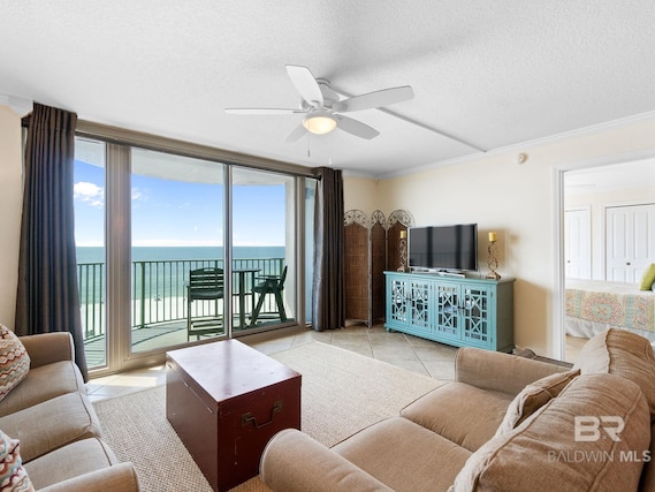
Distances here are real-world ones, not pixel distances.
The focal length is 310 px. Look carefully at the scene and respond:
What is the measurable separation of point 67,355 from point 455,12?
10.1 feet

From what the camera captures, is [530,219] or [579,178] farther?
[579,178]

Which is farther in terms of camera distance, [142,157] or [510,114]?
[142,157]

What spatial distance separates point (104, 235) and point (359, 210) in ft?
11.0

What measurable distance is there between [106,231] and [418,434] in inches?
123

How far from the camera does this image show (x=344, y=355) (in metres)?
3.47

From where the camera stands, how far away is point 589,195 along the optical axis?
638 centimetres

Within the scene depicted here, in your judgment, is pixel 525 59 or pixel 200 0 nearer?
pixel 200 0

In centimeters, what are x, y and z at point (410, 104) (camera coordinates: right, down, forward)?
(67, -115, 256)

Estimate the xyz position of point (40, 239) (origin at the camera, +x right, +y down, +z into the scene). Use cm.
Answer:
(-230, -5, 246)

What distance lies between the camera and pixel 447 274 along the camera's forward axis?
13.0 feet

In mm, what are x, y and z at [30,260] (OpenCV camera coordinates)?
(-2341, 119, 2422)

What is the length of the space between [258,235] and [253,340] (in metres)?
1.39

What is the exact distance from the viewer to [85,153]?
9.79ft

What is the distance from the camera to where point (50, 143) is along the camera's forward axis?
250 centimetres

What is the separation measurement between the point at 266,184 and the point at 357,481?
3958 millimetres

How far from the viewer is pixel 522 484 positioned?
1.88 ft

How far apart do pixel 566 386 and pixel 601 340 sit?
51cm

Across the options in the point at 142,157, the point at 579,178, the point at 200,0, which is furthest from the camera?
the point at 579,178

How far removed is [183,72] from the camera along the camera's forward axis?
6.66 ft

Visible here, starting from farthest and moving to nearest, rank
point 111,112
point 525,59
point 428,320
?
point 428,320 > point 111,112 > point 525,59

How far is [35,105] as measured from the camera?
2.43 metres

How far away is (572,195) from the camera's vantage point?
21.4ft
